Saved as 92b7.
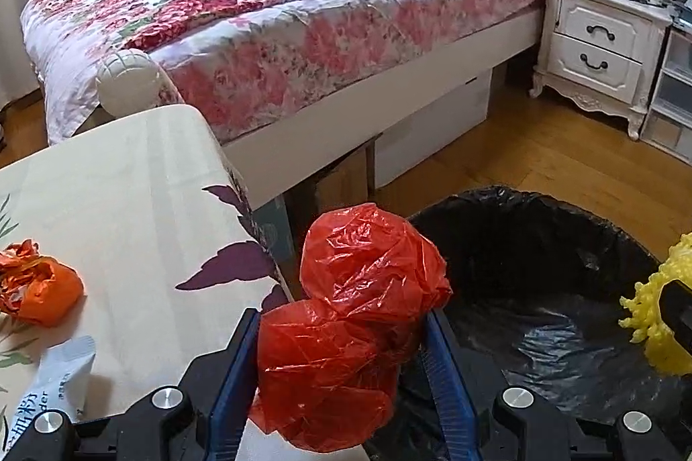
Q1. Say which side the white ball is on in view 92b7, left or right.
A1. left

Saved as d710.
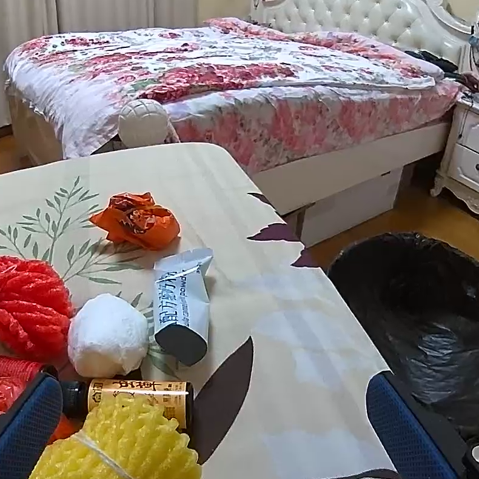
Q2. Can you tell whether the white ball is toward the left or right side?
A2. left

